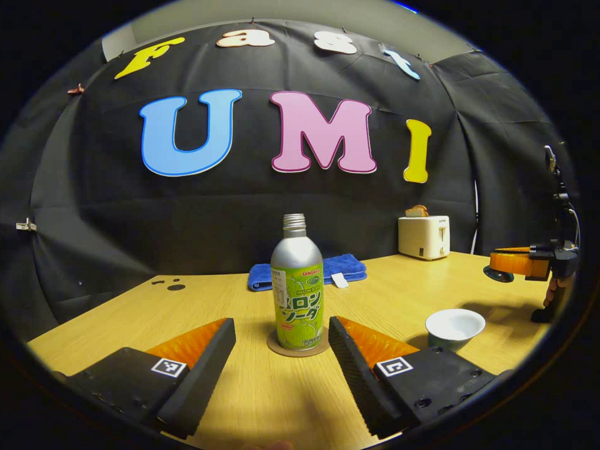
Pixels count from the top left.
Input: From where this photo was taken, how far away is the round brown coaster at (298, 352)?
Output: 21.6 centimetres
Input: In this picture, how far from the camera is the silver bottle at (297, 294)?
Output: 21.3 centimetres
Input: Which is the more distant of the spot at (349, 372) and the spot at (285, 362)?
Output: the spot at (285, 362)
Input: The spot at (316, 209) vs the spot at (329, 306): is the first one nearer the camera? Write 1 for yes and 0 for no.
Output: 0
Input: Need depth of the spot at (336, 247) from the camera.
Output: 67.4 centimetres
